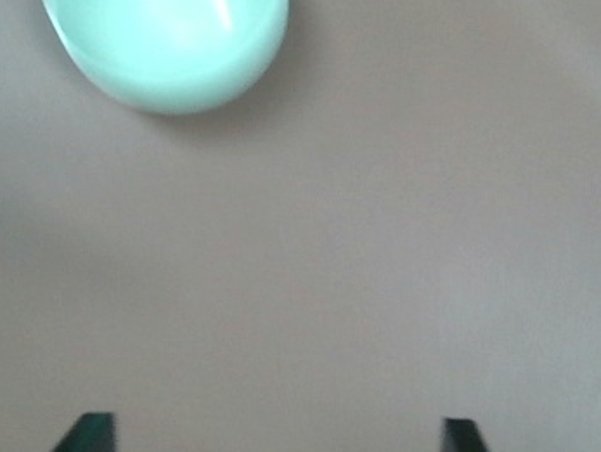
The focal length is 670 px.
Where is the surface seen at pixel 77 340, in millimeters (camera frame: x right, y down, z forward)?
(-139, 71, 425)

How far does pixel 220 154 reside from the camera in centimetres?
43.2

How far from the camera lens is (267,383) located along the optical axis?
0.433 meters

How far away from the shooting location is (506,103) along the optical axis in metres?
0.445

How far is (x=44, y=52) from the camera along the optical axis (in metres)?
0.426

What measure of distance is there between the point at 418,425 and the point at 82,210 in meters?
0.256

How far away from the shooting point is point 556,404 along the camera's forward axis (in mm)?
445

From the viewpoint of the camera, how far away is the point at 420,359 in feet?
1.442

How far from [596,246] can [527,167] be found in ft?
0.237

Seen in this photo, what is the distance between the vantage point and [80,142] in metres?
0.427

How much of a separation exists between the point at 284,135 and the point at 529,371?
225 millimetres

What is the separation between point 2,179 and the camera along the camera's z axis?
1.388 feet

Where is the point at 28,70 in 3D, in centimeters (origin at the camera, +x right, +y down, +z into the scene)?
(-17.1, -9.9, 42.5)

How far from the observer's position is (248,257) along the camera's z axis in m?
0.433

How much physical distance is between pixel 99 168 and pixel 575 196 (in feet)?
1.032

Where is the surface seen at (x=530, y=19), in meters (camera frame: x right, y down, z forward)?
(0.157, -0.140, 0.447)

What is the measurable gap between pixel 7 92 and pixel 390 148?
0.246 metres

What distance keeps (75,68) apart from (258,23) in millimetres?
123
